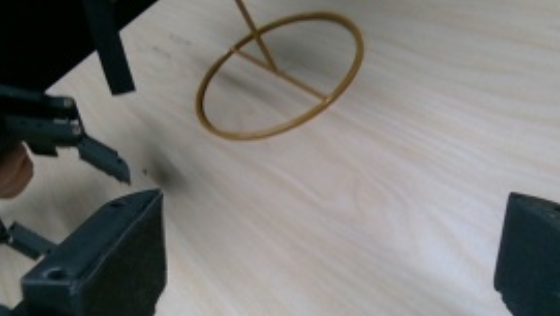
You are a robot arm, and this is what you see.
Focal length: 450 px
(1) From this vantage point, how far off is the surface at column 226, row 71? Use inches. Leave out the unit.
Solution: 17.5
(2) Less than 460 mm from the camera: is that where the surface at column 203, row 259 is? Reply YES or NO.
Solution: YES
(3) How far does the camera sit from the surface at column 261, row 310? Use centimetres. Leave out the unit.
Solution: 25.7
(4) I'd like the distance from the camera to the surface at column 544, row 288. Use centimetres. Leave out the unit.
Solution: 8.1
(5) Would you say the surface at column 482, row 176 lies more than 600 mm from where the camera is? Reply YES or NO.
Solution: NO
